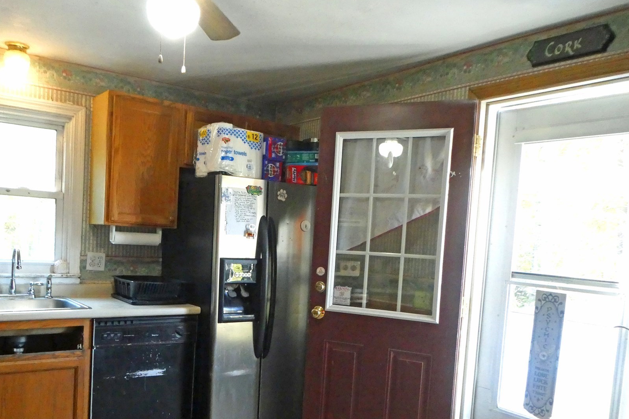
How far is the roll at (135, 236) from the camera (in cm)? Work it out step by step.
Endpoints: (109, 234), (161, 237)
True size ~ 32.8 cm
Apparent size = sqrt((161 - 109)**2 + (237 - 234)**2) = 52 px
Focal length ~ 560 px
Distance = focal length * true size / apparent size = 560 * 32.8 / 52 = 353.2 cm
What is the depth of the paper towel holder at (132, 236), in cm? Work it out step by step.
Endpoints: (109, 234), (161, 237)
True size ~ 32.7 cm
Apparent size = sqrt((161 - 109)**2 + (237 - 234)**2) = 52 px
Distance = focal length * true size / apparent size = 560 * 32.7 / 52 = 352.2 cm
